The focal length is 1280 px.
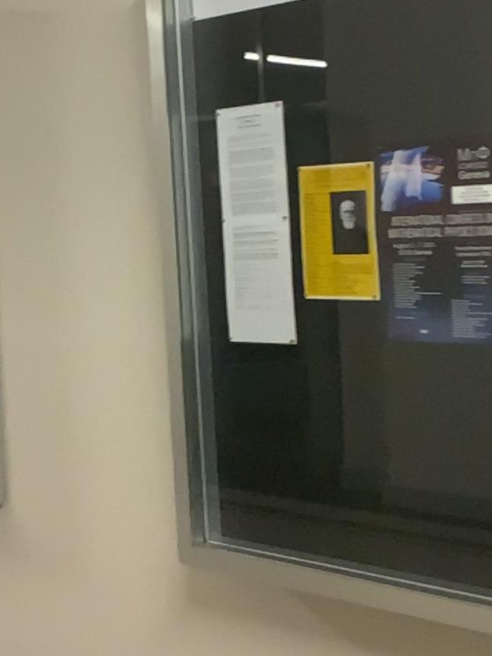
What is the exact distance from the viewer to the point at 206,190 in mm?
3026

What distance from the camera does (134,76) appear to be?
3.28m

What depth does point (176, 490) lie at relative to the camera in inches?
127

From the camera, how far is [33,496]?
3.77 metres

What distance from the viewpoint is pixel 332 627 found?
2991 mm

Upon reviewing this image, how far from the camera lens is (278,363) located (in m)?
2.94

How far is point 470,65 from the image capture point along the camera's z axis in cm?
250

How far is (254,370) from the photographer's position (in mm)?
2992

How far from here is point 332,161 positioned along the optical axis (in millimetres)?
2770
